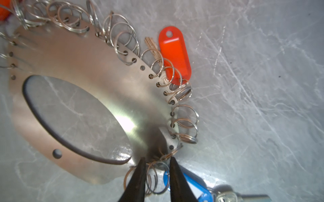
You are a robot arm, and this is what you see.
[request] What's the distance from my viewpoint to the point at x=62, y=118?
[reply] 106 mm
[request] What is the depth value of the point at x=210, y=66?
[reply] 103 mm
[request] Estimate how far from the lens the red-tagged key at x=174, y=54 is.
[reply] 99 mm
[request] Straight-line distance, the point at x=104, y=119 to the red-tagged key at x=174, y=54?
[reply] 84 mm
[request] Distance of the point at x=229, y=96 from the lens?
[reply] 104 mm
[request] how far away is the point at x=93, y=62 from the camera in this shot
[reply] 99 mm
